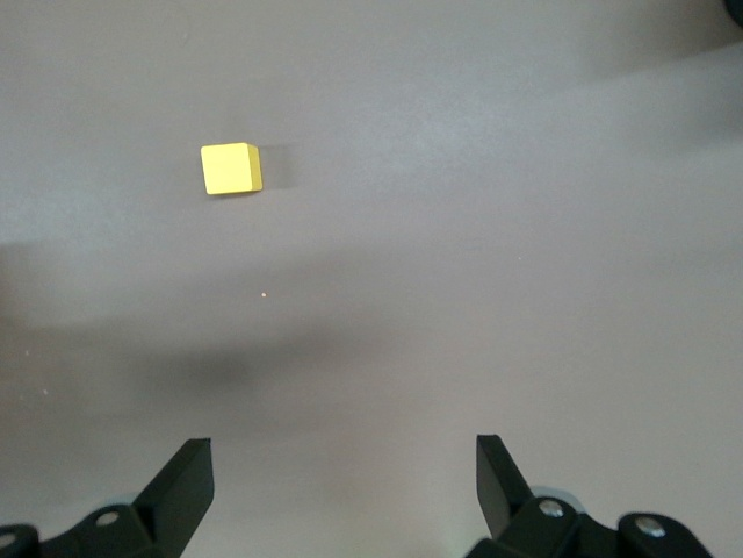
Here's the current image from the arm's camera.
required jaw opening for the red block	can't see any red block
gripper opening for the block	6.0 cm
